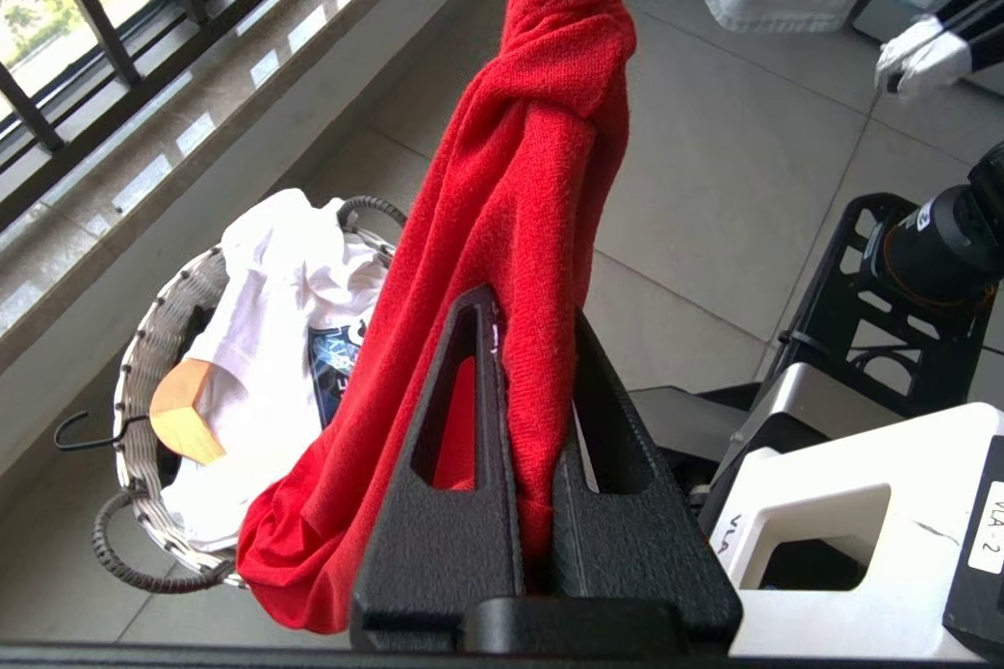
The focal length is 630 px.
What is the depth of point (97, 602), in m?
0.86
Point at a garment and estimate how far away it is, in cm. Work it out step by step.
Pixel: (278, 343)
Endpoints: (206, 550), (319, 209)
Size in pixels = √((319 - 206)² + (550 - 209)²) = 359 px
True size ≈ 36.9 cm
Depth = focal length × true size / size in pixels = 630 × 36.9 / 359 = 64.8 cm
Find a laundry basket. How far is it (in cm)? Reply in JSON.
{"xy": [189, 295], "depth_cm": 70.2}
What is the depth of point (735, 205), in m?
1.18
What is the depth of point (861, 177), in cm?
122.1
